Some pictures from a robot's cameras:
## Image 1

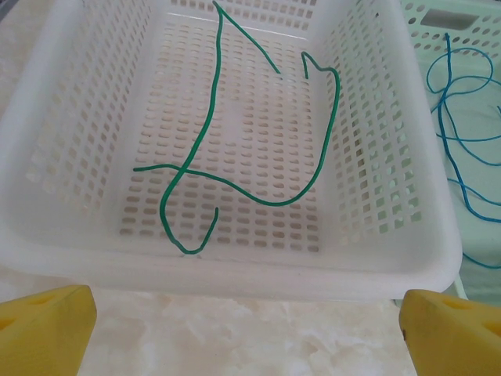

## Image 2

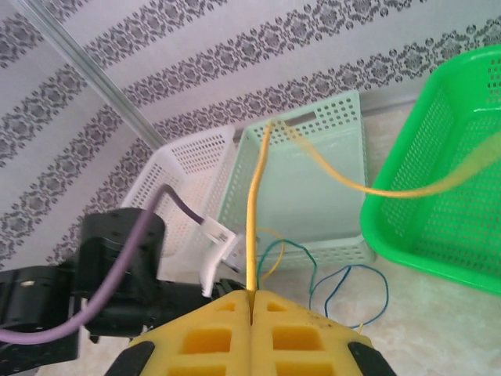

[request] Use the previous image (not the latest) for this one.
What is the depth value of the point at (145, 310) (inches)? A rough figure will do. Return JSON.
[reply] {"estimate_in": 9}
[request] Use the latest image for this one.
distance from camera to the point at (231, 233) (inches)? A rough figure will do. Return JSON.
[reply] {"estimate_in": 12}
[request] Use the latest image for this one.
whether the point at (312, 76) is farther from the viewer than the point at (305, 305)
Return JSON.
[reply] {"estimate": true}
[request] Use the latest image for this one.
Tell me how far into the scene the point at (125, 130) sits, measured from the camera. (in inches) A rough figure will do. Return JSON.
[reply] {"estimate_in": 37}
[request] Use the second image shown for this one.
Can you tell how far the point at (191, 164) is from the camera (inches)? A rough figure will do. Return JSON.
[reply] {"estimate_in": 31}
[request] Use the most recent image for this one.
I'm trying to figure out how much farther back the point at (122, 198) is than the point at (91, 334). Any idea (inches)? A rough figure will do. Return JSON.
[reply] {"estimate_in": 25}
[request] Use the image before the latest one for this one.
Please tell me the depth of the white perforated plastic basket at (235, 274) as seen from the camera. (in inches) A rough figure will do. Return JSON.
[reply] {"estimate_in": 6}
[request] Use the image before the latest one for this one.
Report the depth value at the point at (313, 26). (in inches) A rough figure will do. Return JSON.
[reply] {"estimate_in": 14}
